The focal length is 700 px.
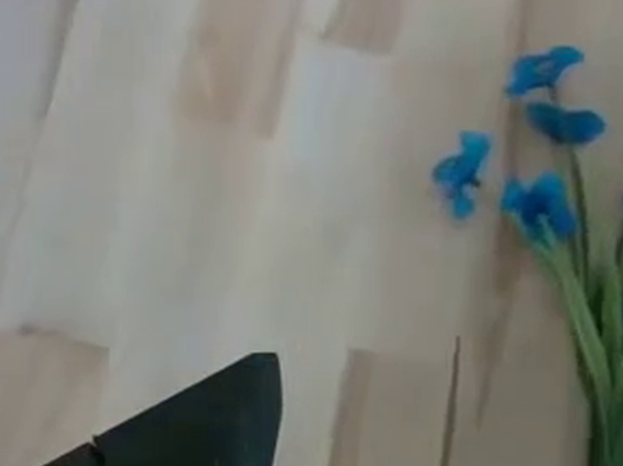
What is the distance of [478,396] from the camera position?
0.907ft

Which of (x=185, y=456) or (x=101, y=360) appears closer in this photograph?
(x=185, y=456)

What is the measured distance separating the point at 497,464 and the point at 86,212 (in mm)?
191

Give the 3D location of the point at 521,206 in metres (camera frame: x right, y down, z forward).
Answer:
(0.091, -0.012, 0.292)

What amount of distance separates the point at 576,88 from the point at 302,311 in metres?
0.160

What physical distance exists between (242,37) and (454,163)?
0.104 metres

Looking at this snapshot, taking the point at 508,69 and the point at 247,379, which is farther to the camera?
the point at 508,69

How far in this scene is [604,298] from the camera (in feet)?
0.936

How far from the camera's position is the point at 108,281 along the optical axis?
284 mm

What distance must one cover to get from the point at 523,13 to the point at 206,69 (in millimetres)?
144

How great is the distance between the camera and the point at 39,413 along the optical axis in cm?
27.3

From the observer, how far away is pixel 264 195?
293mm

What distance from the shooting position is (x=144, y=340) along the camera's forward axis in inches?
10.99

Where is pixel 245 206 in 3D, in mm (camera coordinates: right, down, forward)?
(-25, -11, 292)

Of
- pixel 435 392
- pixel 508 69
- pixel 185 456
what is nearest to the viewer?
pixel 185 456

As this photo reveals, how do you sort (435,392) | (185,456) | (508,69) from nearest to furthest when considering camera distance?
1. (185,456)
2. (435,392)
3. (508,69)

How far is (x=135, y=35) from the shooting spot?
306 millimetres

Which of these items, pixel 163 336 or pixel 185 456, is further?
pixel 163 336

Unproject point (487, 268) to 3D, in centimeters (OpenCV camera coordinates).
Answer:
(7.5, 1.5, 28.8)

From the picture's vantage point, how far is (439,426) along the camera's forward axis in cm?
27.4

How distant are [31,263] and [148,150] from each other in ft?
0.201

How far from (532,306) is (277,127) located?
131 millimetres

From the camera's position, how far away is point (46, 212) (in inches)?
11.39
